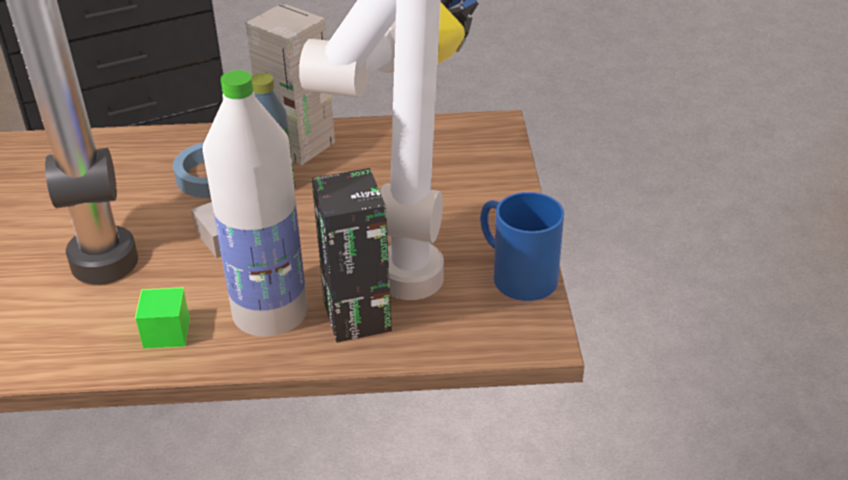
Taking 1.6 m as the threshold, is point (330, 28) beyond it from the camera? (yes/no)
Yes

If I'm looking through this camera, how far away is the box at (353, 253)?
~1.11 m

How much further from the lens than point (127, 417) is point (774, 218)?
~0.50 m

Say the depth of point (210, 214).
~1.31 m

